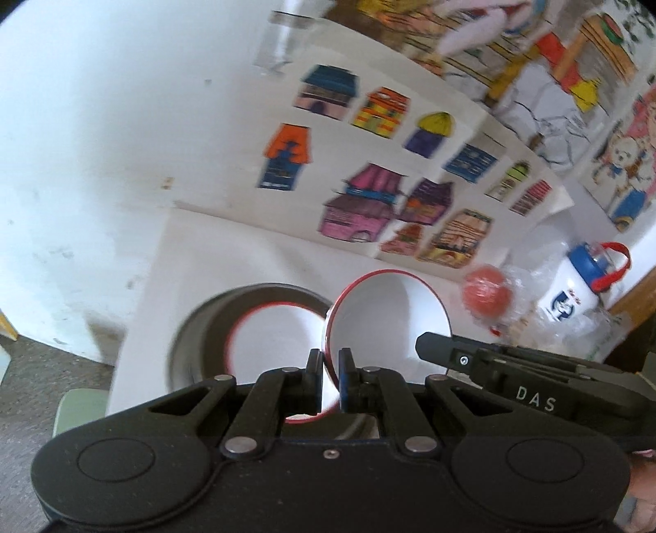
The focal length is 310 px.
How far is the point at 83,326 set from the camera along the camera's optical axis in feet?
1.68

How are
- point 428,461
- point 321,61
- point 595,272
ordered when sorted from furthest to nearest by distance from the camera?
1. point 595,272
2. point 321,61
3. point 428,461

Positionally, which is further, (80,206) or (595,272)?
(595,272)

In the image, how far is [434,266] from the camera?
40.2 cm

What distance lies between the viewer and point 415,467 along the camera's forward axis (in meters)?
0.05

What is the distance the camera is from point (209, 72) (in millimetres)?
201

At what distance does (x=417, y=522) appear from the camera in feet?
0.12

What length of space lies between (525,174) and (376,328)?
27.9cm

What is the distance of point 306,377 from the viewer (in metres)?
0.11

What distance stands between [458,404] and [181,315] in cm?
23.5

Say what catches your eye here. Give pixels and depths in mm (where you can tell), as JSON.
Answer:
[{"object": "blue lid", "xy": [586, 262], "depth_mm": 344}, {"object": "grey bowl", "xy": [193, 328]}]

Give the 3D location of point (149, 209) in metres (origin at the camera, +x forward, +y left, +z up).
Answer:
(0.308, 0.213, 0.086)

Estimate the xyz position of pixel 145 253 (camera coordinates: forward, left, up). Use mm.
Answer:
(360, 251, 40)

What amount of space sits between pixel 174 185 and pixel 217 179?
0.05 meters

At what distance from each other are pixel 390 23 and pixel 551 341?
407mm

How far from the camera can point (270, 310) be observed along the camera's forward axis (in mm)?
205

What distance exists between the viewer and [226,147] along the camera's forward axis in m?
0.26

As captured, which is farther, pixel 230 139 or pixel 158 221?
pixel 158 221
